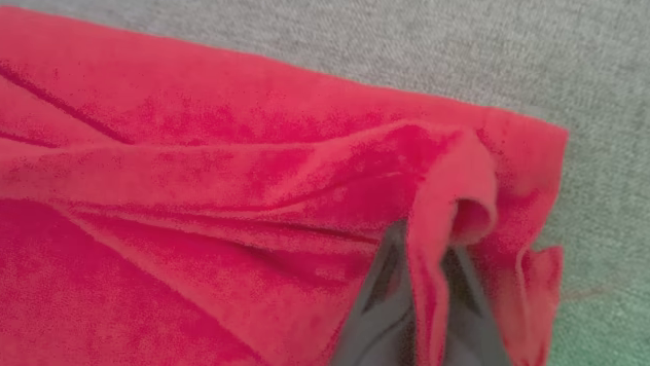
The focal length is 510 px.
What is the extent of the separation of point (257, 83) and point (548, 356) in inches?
3.38

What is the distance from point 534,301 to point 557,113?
1.79 inches

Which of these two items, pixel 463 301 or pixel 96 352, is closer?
pixel 463 301

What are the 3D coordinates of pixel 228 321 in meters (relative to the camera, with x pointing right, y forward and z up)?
(-0.019, 0.109, -0.028)

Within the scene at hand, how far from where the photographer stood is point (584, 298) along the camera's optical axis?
0.333 ft

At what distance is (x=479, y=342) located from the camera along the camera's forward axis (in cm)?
6.8

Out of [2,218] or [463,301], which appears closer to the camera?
[463,301]

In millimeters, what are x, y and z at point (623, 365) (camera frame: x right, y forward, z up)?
(60, 97, -38)

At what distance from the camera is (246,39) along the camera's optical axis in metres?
0.13

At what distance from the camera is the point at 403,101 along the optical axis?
0.11m

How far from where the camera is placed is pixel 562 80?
115 millimetres

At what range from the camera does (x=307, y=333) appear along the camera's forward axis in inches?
4.13

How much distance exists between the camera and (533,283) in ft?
0.32

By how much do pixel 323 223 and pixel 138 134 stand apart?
4.8cm

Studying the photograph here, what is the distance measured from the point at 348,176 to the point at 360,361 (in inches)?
1.78

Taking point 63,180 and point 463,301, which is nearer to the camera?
point 463,301

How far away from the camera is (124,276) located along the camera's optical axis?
11.7cm

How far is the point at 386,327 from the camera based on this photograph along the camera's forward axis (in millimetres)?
72

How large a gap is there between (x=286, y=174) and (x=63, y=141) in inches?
2.08

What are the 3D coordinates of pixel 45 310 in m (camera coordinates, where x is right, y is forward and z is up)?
(-0.058, 0.118, -0.027)

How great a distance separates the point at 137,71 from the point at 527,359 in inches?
4.18
